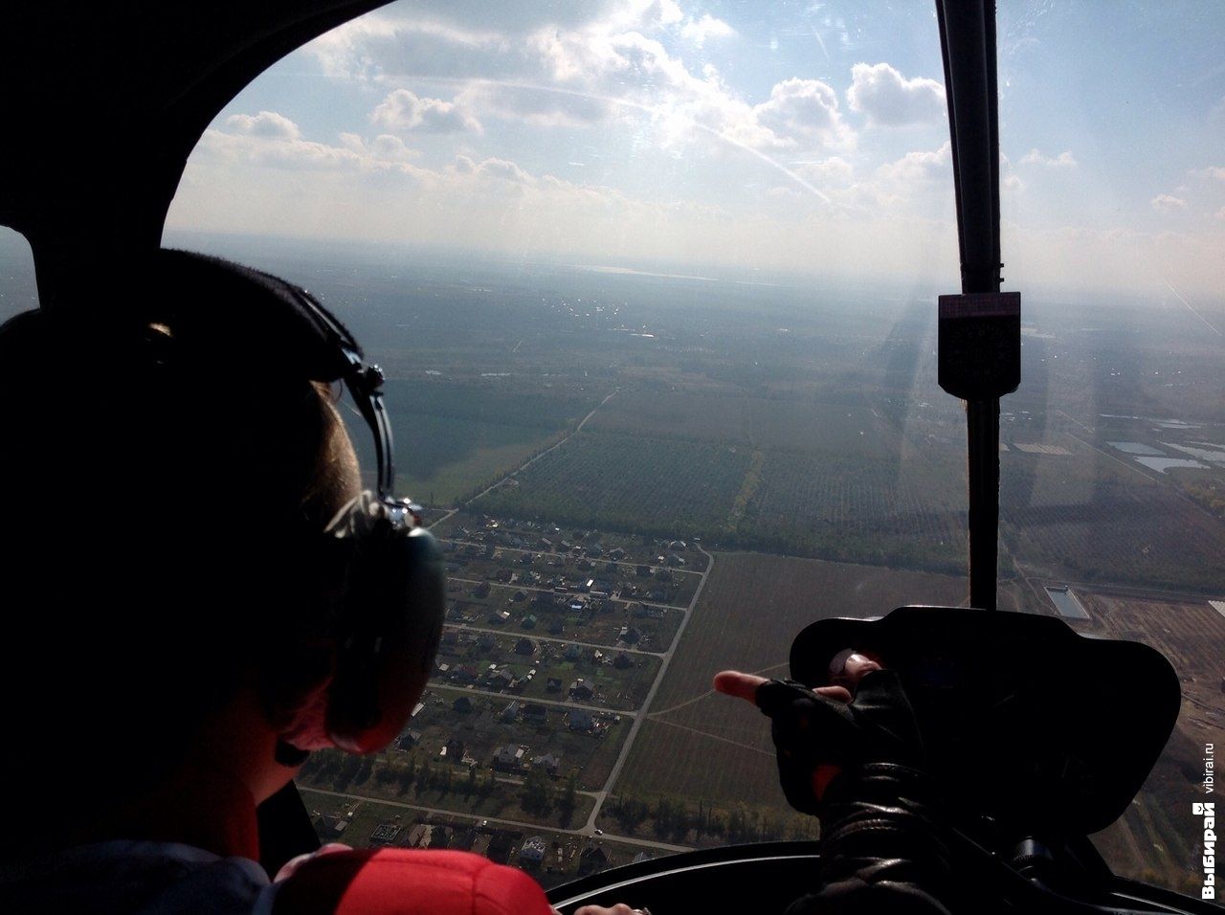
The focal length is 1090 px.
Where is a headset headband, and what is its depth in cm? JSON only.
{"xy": [302, 350], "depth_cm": 49.8}
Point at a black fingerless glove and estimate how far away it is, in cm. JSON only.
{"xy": [836, 734], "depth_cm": 63.4}
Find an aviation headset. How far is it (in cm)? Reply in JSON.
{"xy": [358, 533], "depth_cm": 49.9}
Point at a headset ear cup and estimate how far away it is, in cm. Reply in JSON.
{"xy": [385, 634], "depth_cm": 51.4}
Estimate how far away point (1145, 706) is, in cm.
82.5
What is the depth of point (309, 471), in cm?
48.4
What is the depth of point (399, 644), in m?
0.524
